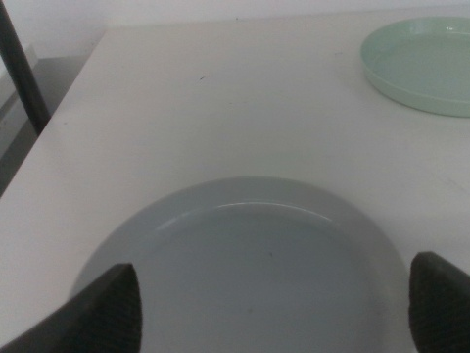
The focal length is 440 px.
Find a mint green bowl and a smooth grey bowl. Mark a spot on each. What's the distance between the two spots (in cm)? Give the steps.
Mint green bowl: at (460, 64), depth ≈ 47.3 cm
Smooth grey bowl: at (244, 260), depth ≈ 27.6 cm
Offset across the image ≈ 28.0 cm
Depth offset = 47.3 - 27.6 = 19.7 cm
Total distance = √(offset across the image² + depth offset²) = √(28.0² + 19.7²) = 34.2 cm
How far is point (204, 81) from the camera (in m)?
0.470
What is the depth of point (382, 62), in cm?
48.3
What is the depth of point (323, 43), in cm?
53.5
